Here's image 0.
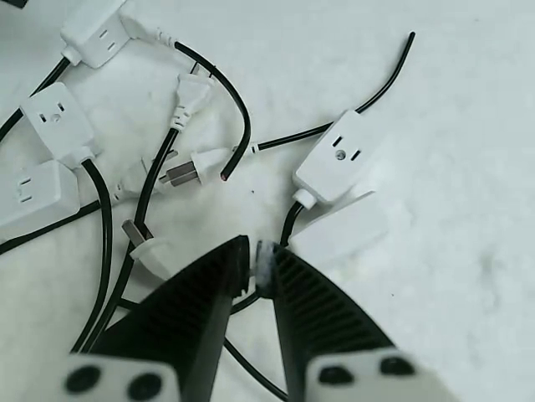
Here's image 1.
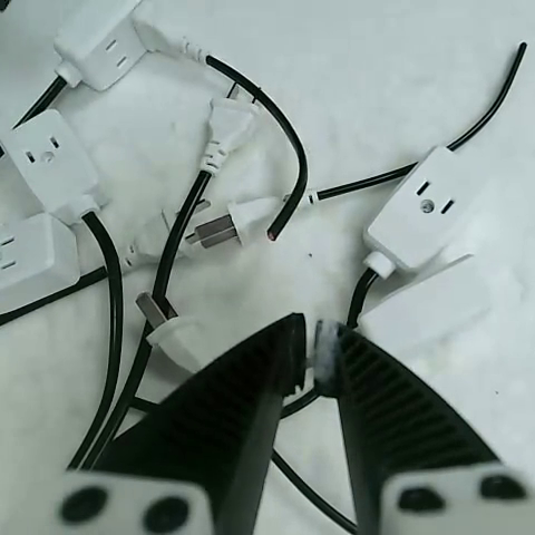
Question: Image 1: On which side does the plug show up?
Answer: left

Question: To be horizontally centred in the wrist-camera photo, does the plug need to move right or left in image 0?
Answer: right

